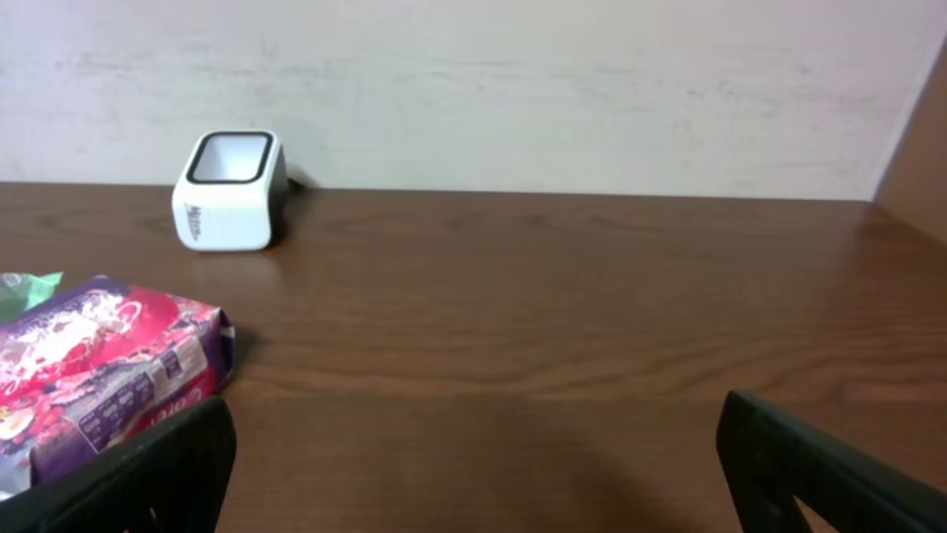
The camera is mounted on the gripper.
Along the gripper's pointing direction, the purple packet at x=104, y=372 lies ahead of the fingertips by 0.13 metres.
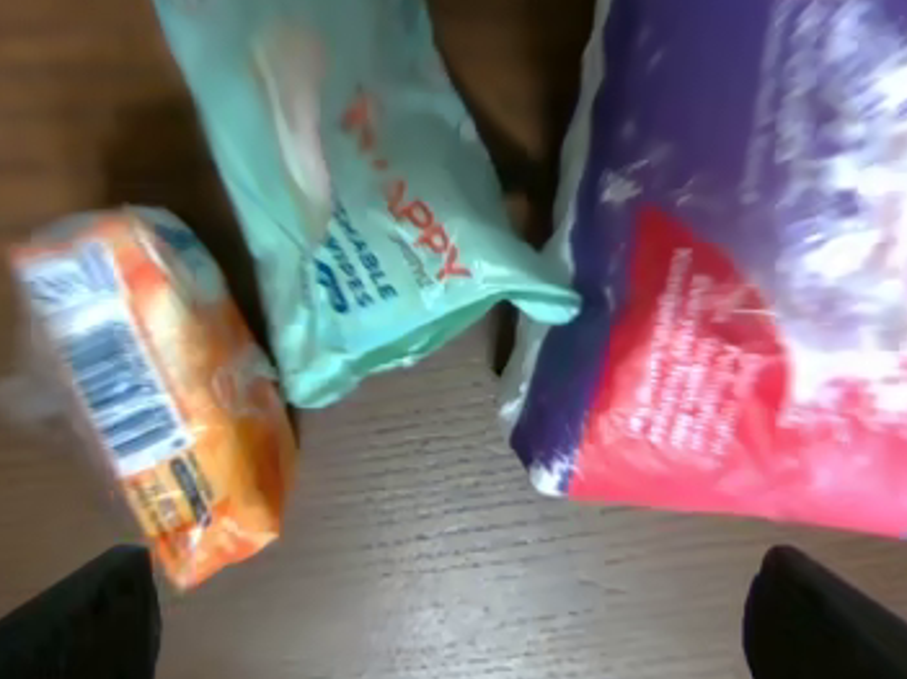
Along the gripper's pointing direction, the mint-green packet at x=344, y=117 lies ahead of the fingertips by 0.09 metres.
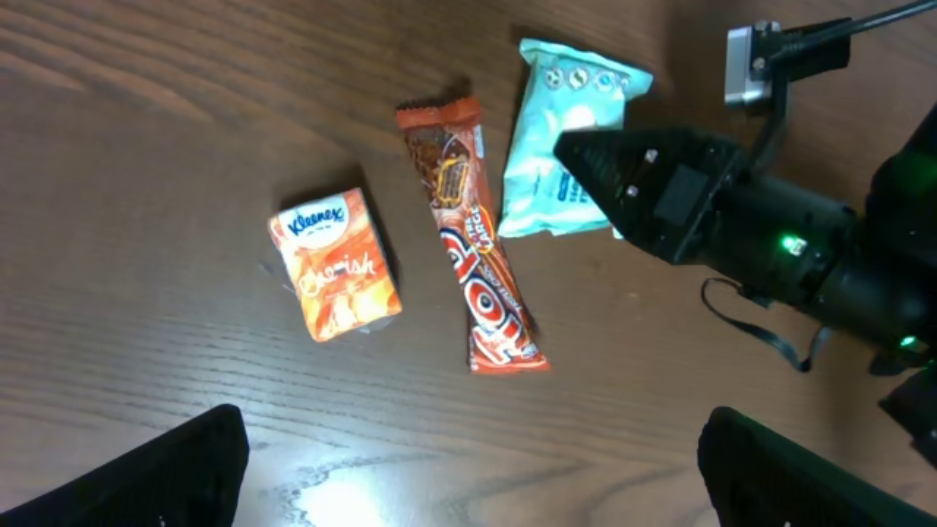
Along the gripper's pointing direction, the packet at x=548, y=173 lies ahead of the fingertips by 0.22 metres.
